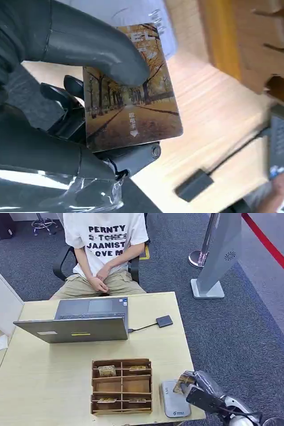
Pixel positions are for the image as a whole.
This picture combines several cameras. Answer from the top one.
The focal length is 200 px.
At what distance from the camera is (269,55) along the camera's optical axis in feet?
0.498

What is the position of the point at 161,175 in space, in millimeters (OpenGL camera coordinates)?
(35, -126, -355)

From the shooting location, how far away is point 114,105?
12.3 cm

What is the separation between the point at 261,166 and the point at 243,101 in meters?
0.261

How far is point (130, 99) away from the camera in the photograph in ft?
0.406

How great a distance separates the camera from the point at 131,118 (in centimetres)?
12.0

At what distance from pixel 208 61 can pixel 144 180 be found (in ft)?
0.742

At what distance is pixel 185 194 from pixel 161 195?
4.7 centimetres

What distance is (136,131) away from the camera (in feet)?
0.387

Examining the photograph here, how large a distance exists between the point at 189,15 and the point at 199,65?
67 millimetres

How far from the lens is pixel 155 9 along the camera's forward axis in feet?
0.570

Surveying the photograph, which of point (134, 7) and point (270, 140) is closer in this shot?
point (134, 7)

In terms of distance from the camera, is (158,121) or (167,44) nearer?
(158,121)

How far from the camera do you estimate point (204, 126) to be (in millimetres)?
325

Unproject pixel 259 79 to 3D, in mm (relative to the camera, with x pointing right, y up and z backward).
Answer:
(108, 25, -178)

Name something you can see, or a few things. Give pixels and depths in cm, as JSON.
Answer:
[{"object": "card", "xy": [131, 101], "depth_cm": 12.3}]

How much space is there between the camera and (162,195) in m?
0.391

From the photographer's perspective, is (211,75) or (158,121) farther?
(211,75)
